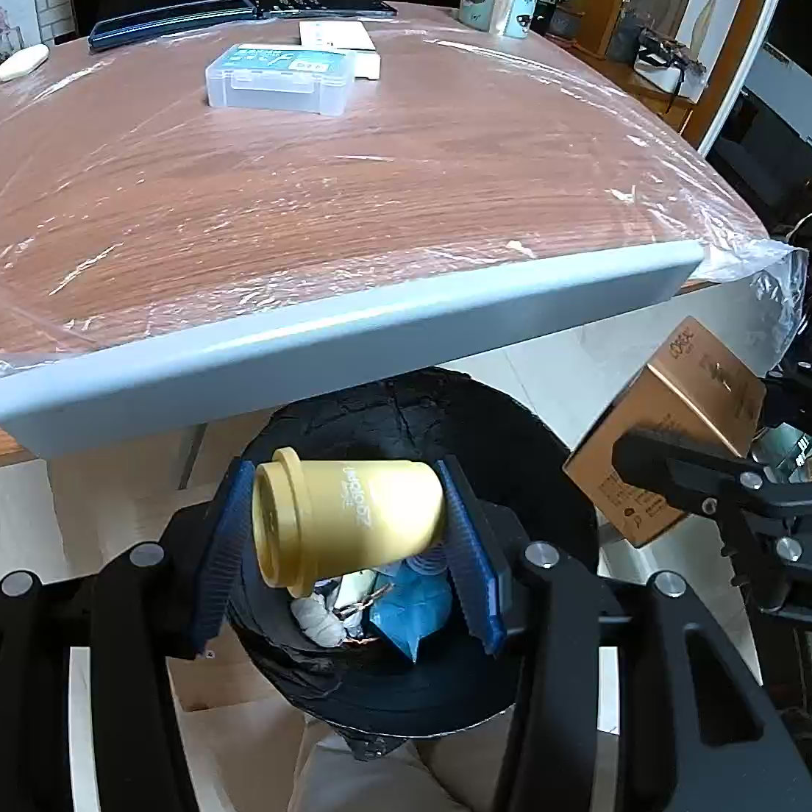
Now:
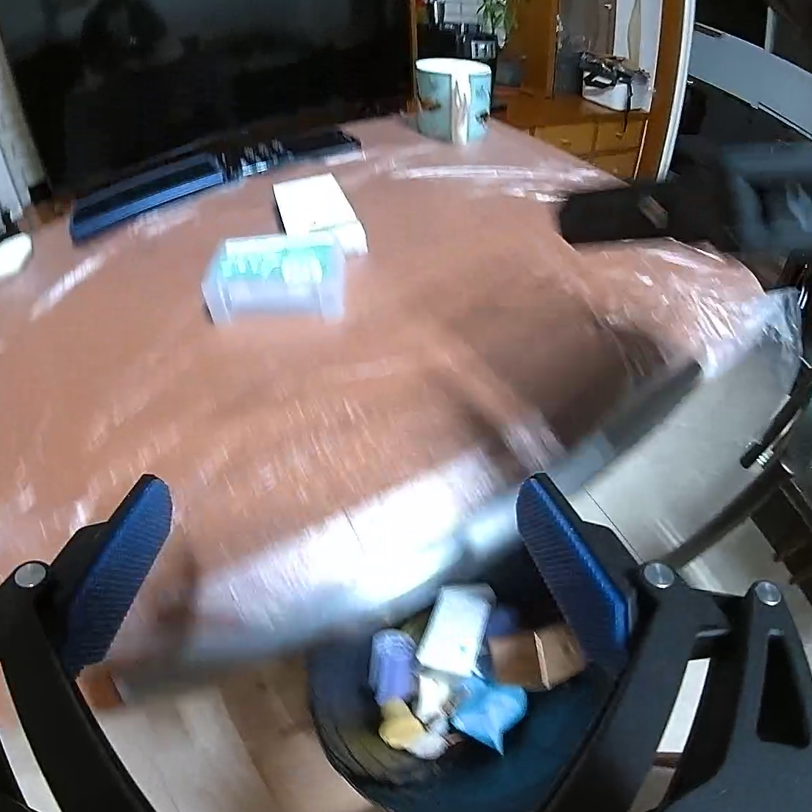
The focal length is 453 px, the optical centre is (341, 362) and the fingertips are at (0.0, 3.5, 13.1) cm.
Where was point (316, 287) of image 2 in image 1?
[319, 79]
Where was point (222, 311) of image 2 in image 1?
[220, 92]
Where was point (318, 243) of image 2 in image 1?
[331, 51]
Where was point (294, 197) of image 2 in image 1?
[318, 27]
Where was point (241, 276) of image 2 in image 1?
[247, 61]
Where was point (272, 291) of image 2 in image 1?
[274, 74]
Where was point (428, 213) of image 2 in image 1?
[448, 71]
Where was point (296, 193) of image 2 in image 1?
[321, 25]
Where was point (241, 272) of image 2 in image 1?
[248, 58]
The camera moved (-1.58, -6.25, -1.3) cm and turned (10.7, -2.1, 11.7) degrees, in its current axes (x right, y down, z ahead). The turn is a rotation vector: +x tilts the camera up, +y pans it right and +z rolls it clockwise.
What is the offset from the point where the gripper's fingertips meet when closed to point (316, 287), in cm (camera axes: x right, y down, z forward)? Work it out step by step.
Match in image 1: (319, 79)
Lens distortion: too large to triangulate
Estimated depth ≈ 24.2 cm
Right of the camera = (x - centre x) * depth / focal length = (316 - 341) * 24.2 / 453 = -1.3 cm
Down from the camera = (y - centre y) * depth / focal length = (287 - 362) * 24.2 / 453 = -4.0 cm
From the fingertips = (right, down, depth) - fingertips = (-1.3, -4.0, 24.2) - (0.0, 3.5, 13.1) = (-1.3, -7.5, 11.1) cm
If I closed now, would that point be between the fingertips? no
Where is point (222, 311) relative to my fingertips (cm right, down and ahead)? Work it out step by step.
Match in image 1: (220, 92)
Lens distortion: too large to triangulate
Estimated depth ≈ 25.4 cm
Right of the camera ≈ -6.9 cm
Down from the camera ≈ -3.0 cm
From the fingertips = (right, down, depth) - fingertips = (-6.9, -3.0, 25.4) - (0.0, 3.5, 13.1) = (-6.9, -6.5, 12.3) cm
If I closed now, would that point be between the fingertips? no
